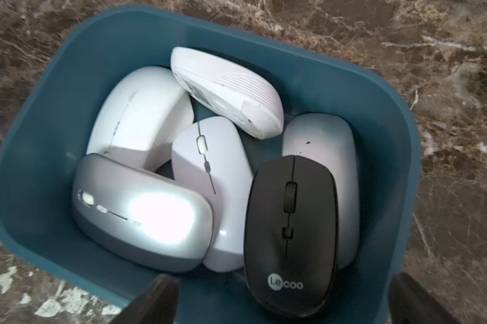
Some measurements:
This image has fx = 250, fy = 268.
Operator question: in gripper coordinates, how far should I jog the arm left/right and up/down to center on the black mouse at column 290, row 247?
0.2 inches to the right, 1.0 inches down
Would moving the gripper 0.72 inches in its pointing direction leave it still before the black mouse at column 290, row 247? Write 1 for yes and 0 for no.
1
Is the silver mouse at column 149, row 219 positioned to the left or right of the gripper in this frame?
left
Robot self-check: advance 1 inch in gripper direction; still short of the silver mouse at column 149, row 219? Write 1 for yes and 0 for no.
1
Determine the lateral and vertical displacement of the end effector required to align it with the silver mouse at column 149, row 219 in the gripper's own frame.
3.3 inches to the left, 0.8 inches down
